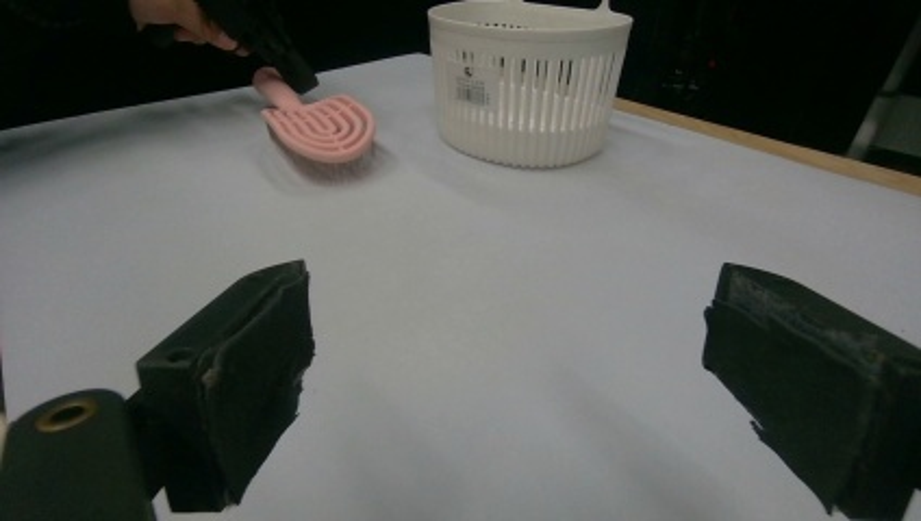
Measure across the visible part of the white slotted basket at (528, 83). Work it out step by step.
Real size ≈ 13.9 cm
Edges: (435, 83), (617, 83)
Size in pixels = 617 - 435 = 182 px
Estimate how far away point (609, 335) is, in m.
0.22
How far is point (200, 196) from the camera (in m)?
0.34
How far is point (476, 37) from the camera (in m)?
0.32
